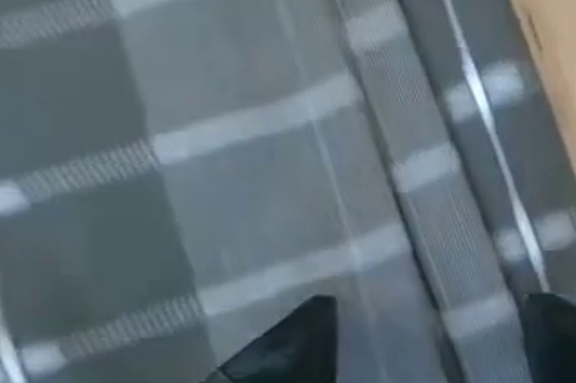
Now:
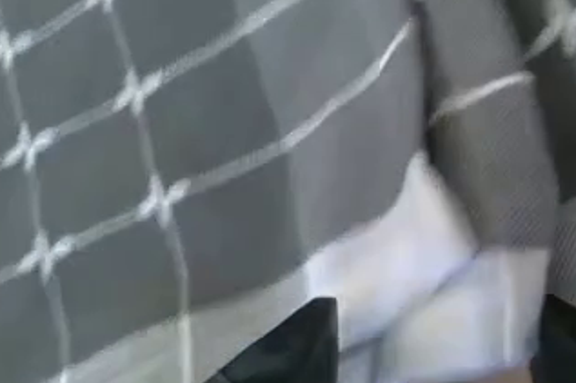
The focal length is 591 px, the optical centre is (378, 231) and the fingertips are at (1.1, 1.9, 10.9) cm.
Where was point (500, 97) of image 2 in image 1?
[490, 334]
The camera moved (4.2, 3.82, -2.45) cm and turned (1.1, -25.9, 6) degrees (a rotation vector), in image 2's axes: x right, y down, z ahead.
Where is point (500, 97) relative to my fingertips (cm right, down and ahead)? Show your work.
In image 1: (490, 334)
Lens distortion: small
Without the rotation = (490, 334) rotated by (-1.1, 25.9, -6) degrees = (833, 339)
Shift in x = 833 − 500 = 333 px
Pixels from centre = 833 − 378 = 455 px
Depth = (focal length × move right − pixels from centre × move ahead) / shift = (591 × 4.2 − 455 × (-2.45)) / 333 = (2482.2 − (-1114.75)) / 333 = 3596.95 / 333 = 10.8 cm
Right of the camera = (x − centre x) × depth / focal length = (500 − 378) × 10.8 / 591 = 2.2 cm
Down from the camera = (y − centre y) × depth / focal length = (97 − 231) × 10.8 / 591 = -2.4 cm
From the fingertips = (right, down, depth) − fingertips = (2.2, -2.4, 10.8) − (1.1, 1.9, 10.9) = (1.1, -4.3, -0.1) cm
Would closing now pinch that exact spot? no
